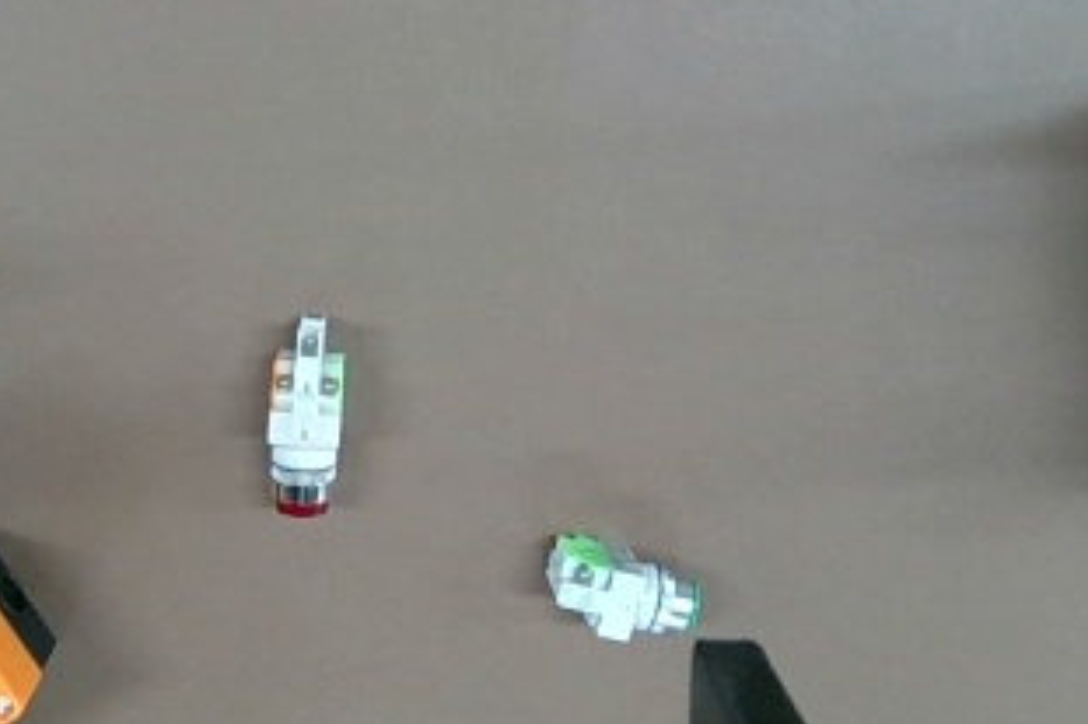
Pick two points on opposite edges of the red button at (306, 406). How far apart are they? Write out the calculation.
Actual size: about 8.4 cm
Endpoints: (306, 316), (306, 515)
Size in pixels = 515 - 316 = 199 px
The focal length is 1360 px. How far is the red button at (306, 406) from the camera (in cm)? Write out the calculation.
Depth = focal length * actual size / size in pixels = 1360 * 8.4 / 199 = 57.4 cm
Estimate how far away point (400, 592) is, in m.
0.61
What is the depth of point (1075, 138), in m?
0.59
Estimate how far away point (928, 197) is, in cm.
59.3
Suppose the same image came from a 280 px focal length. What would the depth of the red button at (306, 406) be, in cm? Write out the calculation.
Depth = focal length * actual size / size in pixels = 280 * 8.4 / 199 = 11.8 cm
